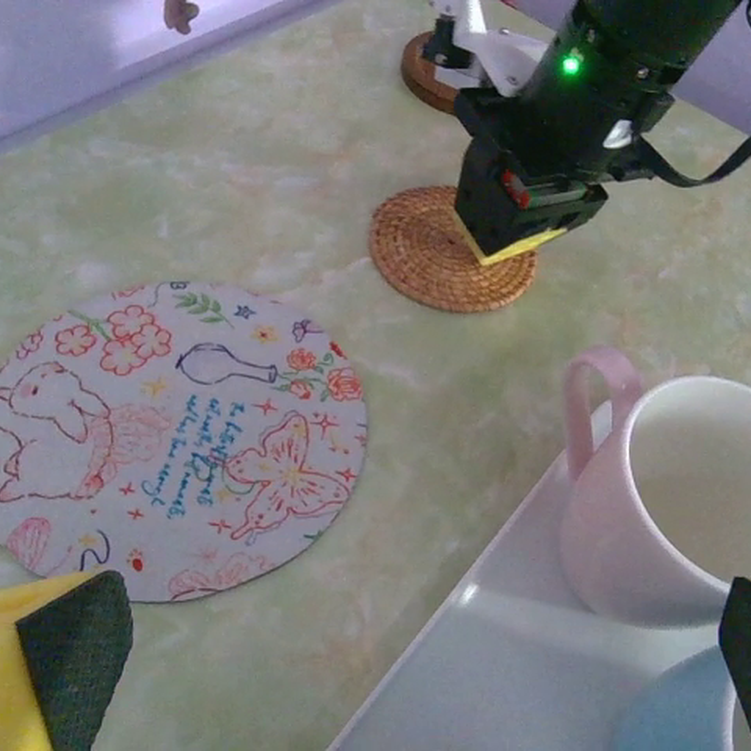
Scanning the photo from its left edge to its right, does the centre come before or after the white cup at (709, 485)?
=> Before
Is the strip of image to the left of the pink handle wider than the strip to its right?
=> Yes
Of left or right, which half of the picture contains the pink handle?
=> Right
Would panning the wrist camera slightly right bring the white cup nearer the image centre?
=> Yes
